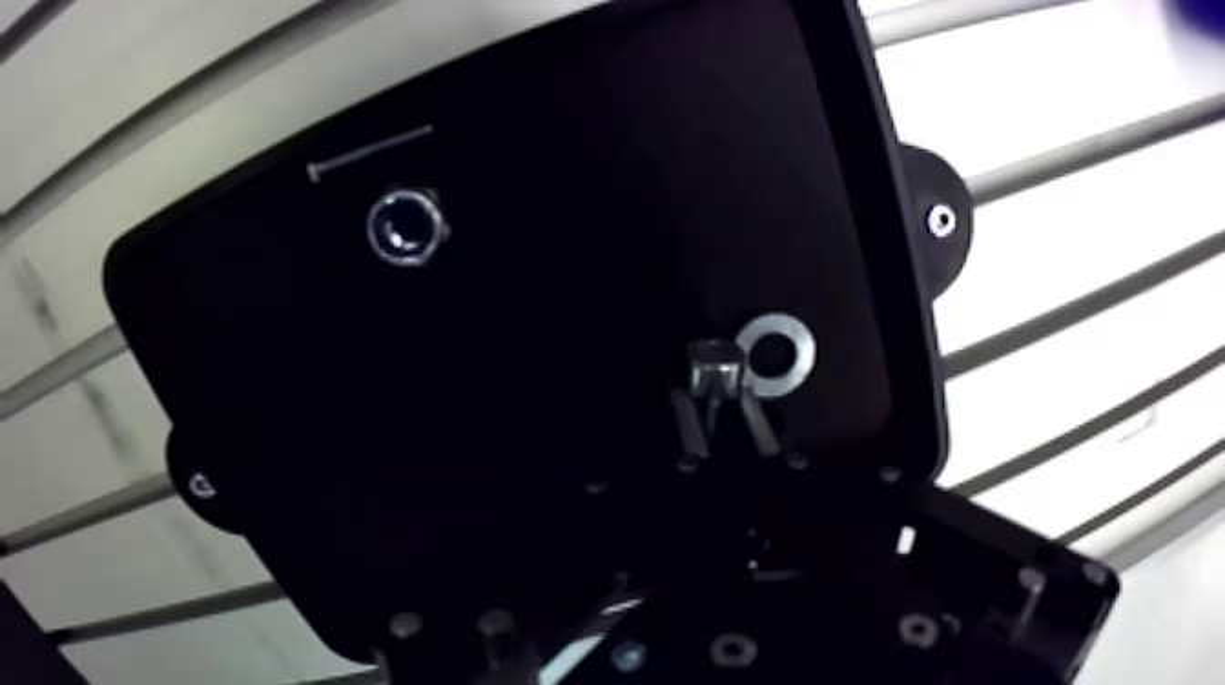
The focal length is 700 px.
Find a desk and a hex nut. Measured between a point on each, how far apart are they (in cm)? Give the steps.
Desk: pixel (1058, 93), depth ≈ 15.9 cm
Hex nut: pixel (405, 228), depth ≈ 15.8 cm
Offset across the image ≈ 18.4 cm
Depth offset = 15.9 - 15.8 = 0.1 cm
Total distance = √(offset across the image² + depth offset²) = √(18.4² + 0.1²) = 18.4 cm
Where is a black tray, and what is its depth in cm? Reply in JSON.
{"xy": [545, 429], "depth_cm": 18.0}
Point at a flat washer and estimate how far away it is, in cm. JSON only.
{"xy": [782, 356], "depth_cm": 17.7}
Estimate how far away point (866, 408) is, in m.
0.184
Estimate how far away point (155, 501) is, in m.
0.201
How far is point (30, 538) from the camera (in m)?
0.213
